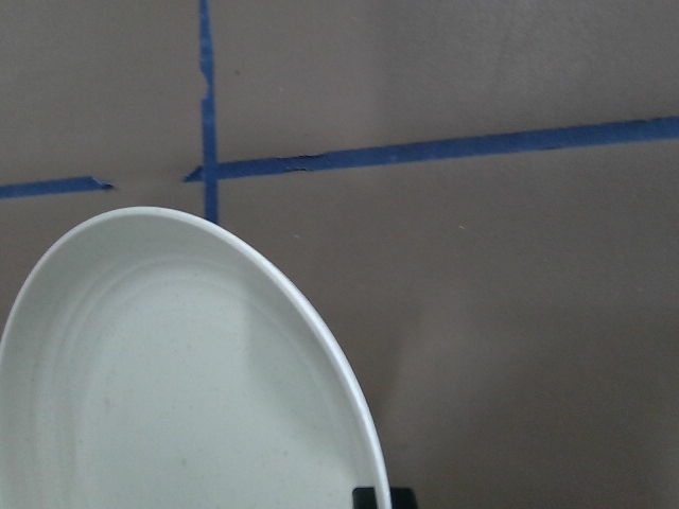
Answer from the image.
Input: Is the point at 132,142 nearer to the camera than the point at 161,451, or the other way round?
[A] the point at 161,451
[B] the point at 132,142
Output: [A] the point at 161,451
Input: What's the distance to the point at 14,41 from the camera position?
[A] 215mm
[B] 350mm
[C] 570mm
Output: [B] 350mm
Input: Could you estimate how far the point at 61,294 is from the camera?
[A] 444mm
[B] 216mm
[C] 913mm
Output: [B] 216mm
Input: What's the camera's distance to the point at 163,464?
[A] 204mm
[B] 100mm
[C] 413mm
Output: [A] 204mm
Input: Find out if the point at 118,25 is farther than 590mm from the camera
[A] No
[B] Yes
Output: [A] No
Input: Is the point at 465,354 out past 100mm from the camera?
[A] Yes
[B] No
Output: [A] Yes
